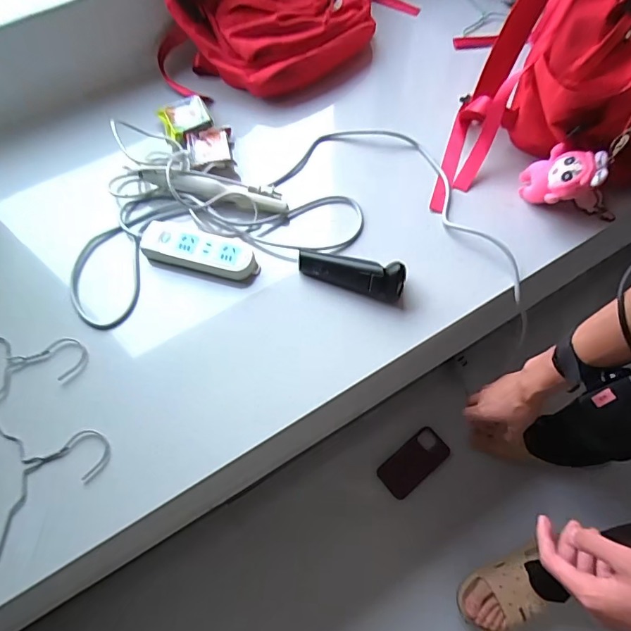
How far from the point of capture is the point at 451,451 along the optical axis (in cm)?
97.3

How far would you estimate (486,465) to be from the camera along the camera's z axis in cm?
95.5

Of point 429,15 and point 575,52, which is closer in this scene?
point 575,52

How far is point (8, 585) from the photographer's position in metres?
0.491

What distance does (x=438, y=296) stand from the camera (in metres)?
0.636

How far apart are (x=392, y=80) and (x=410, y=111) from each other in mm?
82

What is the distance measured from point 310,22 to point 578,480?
103.0 cm

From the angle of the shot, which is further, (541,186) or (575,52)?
(541,186)

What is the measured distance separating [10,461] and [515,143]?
894 mm

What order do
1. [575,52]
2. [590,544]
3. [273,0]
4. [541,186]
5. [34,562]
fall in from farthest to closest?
[273,0] > [541,186] > [575,52] > [34,562] > [590,544]

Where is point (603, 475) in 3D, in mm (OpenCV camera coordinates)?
(588, 327, 887)

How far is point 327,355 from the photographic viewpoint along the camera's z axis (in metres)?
0.614

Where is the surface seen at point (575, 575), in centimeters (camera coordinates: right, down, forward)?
(23.1, 23.1, 38.6)

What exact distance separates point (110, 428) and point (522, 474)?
82.7 cm

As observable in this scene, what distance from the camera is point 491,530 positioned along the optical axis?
3.034ft

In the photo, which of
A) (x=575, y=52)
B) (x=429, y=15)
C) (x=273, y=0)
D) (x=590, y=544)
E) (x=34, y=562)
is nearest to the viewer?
(x=590, y=544)

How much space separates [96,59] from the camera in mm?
816

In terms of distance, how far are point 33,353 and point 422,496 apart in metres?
0.802

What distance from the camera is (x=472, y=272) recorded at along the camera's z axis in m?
0.645

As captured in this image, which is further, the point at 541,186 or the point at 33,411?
the point at 541,186

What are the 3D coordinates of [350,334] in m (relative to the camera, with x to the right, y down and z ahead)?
(0.050, 0.027, 0.619)

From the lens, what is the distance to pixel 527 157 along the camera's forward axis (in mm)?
756

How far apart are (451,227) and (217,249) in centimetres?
35.6
